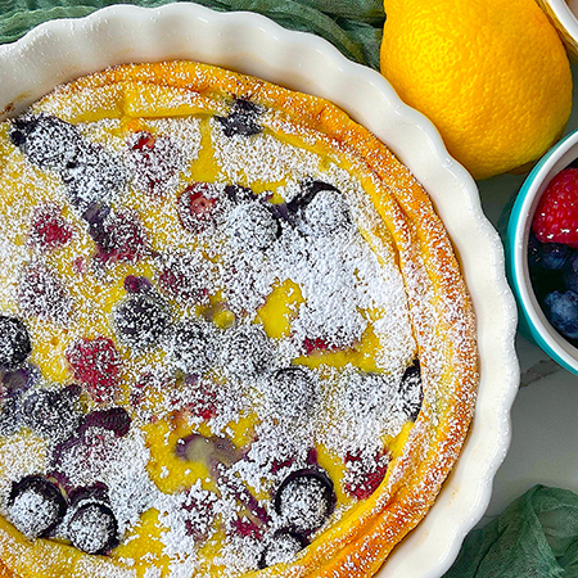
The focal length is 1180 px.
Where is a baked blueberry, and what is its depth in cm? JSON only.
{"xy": [48, 141], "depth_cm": 34.0}
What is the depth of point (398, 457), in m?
0.343
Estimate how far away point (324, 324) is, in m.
0.342
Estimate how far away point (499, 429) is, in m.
0.334
